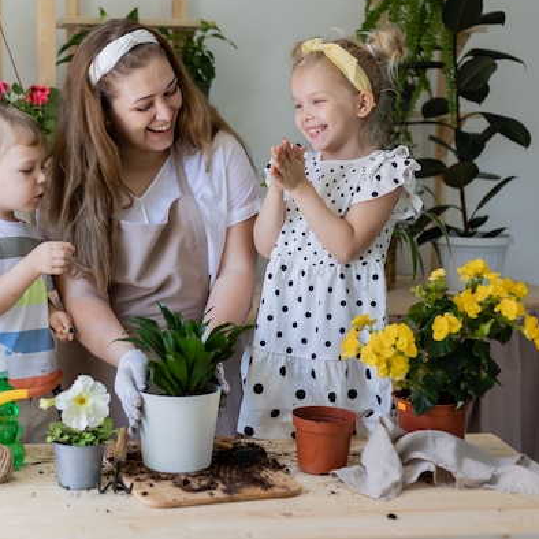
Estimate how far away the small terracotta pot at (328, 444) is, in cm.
153.4
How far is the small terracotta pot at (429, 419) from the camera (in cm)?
158.8
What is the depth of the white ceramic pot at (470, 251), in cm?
298.6
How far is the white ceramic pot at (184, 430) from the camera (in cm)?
151.9
